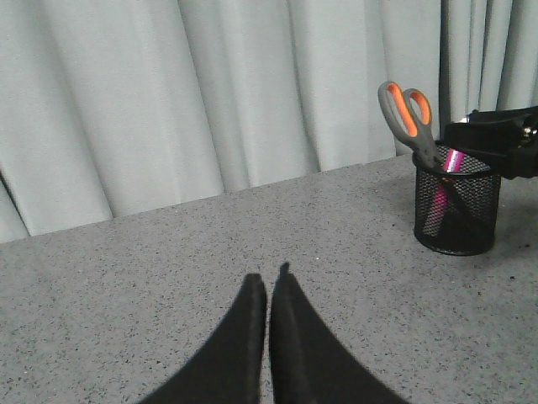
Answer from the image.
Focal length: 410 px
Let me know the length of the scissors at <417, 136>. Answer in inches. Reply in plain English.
The length of the scissors at <417, 136> is about 3.3 in.

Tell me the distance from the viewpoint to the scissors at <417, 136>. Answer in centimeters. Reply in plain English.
Seen from the camera, the scissors at <417, 136> lies at a depth of 41.7 cm.

